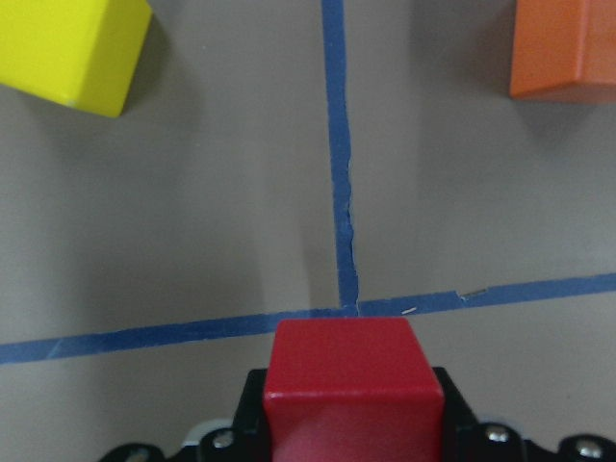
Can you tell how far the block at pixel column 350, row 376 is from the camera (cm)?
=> 13.6 cm
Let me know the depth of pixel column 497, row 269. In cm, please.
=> 22.4 cm
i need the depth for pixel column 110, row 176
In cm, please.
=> 19.9 cm
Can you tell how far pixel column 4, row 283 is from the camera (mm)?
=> 201 mm
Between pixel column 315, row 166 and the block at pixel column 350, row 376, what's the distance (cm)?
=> 10.4 cm
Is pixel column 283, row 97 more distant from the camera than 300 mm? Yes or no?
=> no
